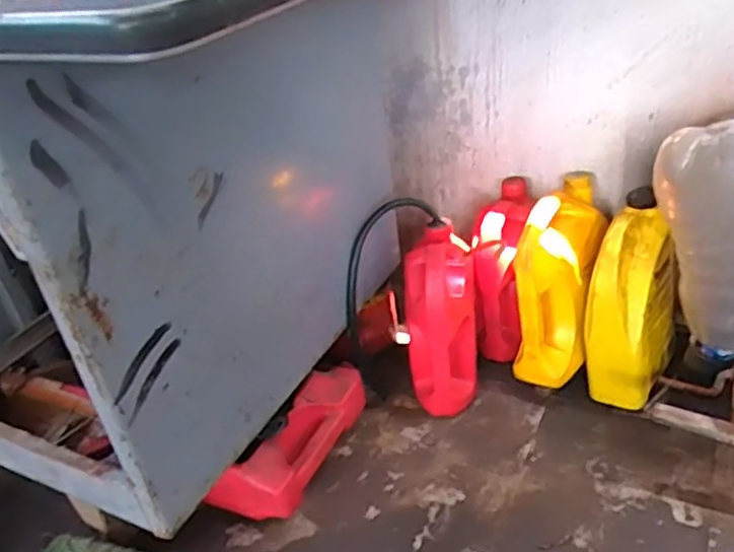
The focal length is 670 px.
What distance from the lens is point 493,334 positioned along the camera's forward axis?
47.56 inches

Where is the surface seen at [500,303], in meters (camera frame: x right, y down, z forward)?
(0.233, 0.049, 1.175)

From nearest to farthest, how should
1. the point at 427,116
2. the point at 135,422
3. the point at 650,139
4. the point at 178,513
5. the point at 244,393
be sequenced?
the point at 135,422, the point at 178,513, the point at 244,393, the point at 650,139, the point at 427,116

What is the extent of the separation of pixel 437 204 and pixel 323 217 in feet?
0.86

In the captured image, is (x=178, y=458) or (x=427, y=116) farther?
(x=427, y=116)

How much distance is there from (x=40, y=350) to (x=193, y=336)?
0.38 metres

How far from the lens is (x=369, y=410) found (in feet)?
3.88

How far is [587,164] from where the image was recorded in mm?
1144

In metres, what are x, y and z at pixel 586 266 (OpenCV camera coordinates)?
(0.364, -0.016, 1.114)

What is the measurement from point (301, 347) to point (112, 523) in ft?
1.19

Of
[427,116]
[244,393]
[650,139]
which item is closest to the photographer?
[244,393]

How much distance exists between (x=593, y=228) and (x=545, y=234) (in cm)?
11.4

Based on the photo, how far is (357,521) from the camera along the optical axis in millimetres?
1003

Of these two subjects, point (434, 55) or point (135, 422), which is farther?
point (434, 55)

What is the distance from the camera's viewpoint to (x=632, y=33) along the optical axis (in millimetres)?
989

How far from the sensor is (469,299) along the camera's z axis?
1077mm

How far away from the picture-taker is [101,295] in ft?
2.12

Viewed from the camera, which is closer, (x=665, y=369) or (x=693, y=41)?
(x=693, y=41)

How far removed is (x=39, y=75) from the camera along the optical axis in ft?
1.77

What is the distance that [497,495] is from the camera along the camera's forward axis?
3.310ft

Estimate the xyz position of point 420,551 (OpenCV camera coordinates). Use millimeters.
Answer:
(75, 389, 950)

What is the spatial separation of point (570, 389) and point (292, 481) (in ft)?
1.67

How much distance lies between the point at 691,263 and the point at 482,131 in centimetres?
44.0
